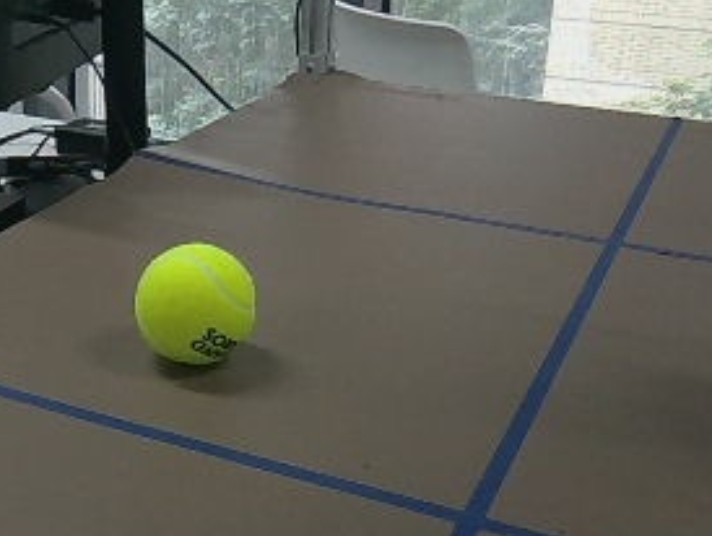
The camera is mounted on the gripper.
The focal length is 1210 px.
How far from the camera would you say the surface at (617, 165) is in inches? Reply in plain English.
43.0 in, roughly.

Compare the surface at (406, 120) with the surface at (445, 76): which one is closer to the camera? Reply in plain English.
The surface at (406, 120), I think.

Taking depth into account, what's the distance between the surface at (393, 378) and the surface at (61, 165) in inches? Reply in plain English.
I get 24.2 in.

